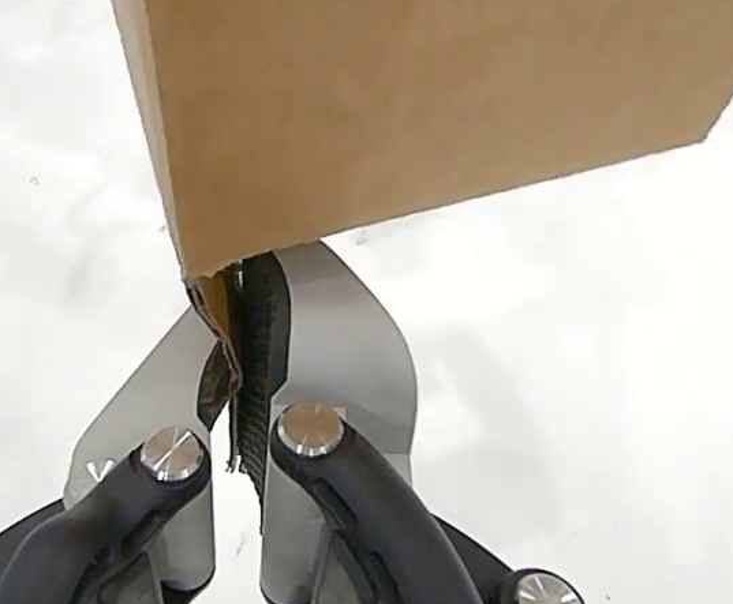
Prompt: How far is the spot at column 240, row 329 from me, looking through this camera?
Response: Roughly 5 inches from the viewpoint.

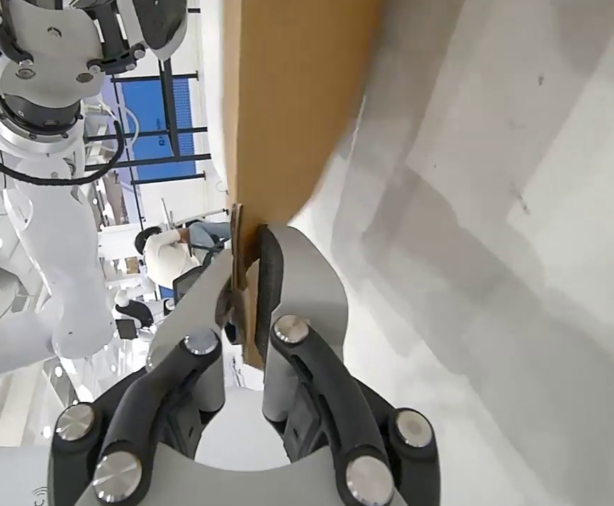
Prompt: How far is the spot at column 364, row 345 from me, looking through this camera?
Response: Roughly 8 inches from the viewpoint.

